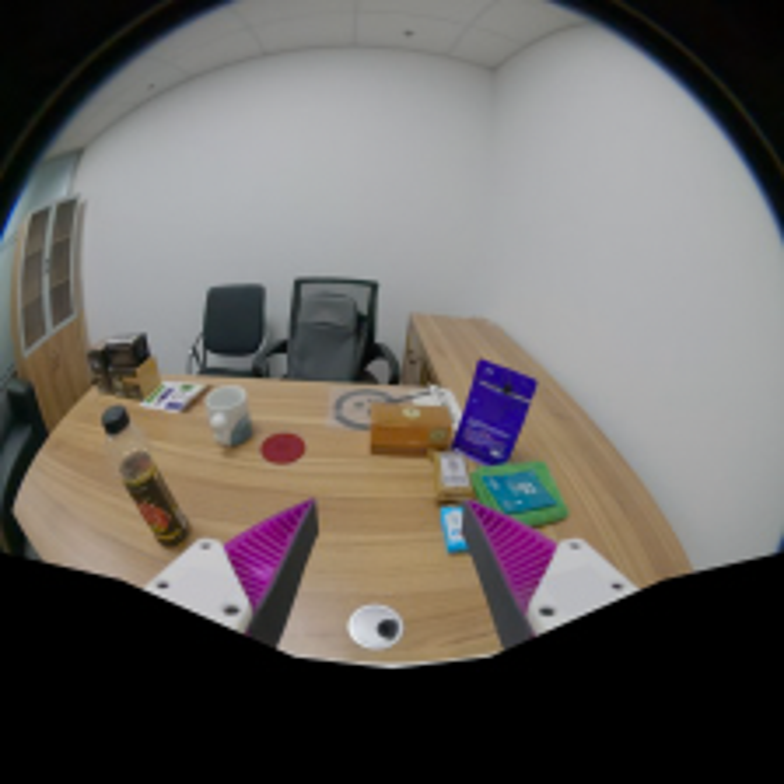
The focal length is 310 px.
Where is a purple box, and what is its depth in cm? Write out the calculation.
Pixel: (498, 407)
Endpoints: (466, 405), (523, 424)
Size in the image = sqrt((523 - 466)**2 + (424 - 405)**2) = 60 px
Real size ~ 11.7 cm
Distance = focal length * real size / size in the image = 310 * 11.7 / 60 = 60.5 cm
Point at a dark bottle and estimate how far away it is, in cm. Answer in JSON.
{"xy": [148, 495], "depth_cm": 27.6}
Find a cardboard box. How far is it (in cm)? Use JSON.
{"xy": [414, 425], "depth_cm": 55.8}
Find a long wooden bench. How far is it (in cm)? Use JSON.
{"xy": [351, 526], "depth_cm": 43.4}
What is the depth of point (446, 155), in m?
1.382
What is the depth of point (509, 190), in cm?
127.1
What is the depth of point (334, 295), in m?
1.328
